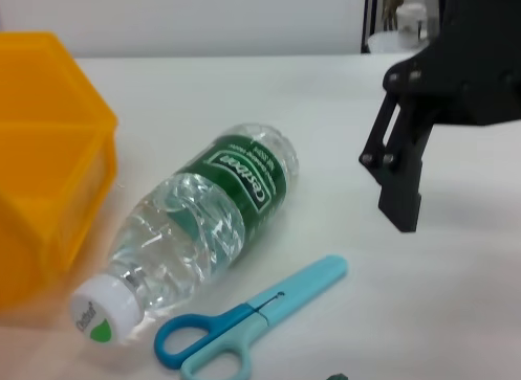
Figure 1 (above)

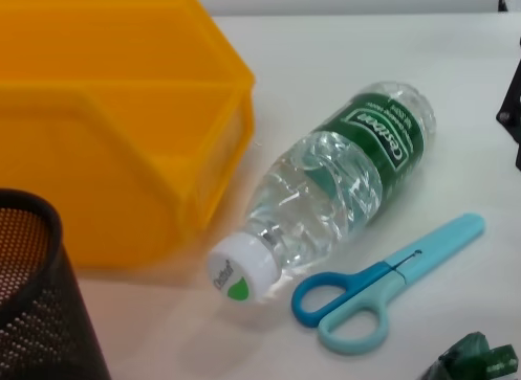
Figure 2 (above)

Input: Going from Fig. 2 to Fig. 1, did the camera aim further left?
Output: no
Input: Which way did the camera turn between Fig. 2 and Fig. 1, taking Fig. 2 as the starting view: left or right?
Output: right
